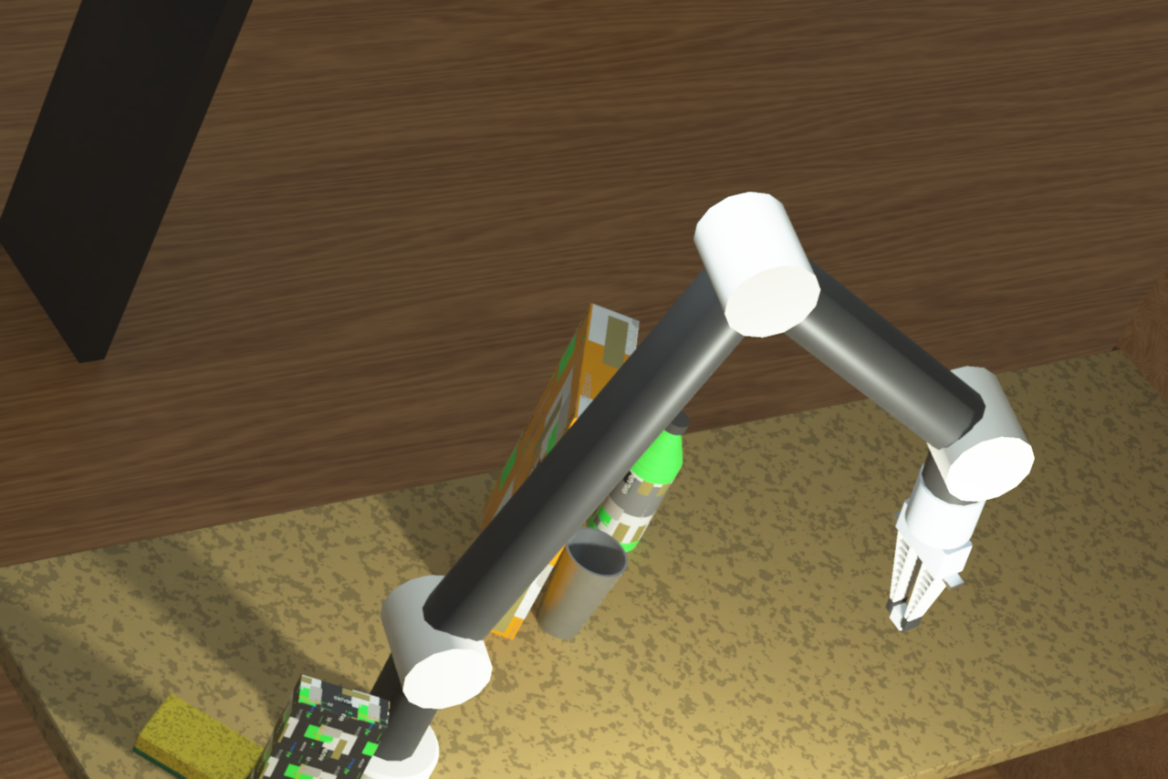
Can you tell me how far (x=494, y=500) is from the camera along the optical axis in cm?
380.1

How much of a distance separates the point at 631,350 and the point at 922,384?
461 mm

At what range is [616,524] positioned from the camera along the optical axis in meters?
3.86

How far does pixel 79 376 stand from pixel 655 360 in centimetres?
171.4

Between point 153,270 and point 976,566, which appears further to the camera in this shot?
point 153,270

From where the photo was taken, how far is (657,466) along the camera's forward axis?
3802 mm

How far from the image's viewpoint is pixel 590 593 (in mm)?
3688

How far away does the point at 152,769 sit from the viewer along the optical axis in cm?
338.2

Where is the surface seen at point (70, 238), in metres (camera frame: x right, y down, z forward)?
(-0.694, -0.204, 4.694)

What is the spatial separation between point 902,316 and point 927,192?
36.6cm

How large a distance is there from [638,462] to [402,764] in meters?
0.51

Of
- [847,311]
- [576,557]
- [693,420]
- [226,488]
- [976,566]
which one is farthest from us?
[693,420]

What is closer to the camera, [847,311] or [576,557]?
[847,311]

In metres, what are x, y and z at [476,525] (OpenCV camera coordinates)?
(-0.118, 0.150, 3.823)

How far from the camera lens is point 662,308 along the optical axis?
5.33 metres

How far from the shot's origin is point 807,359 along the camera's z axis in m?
5.38

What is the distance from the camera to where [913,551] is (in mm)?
3510
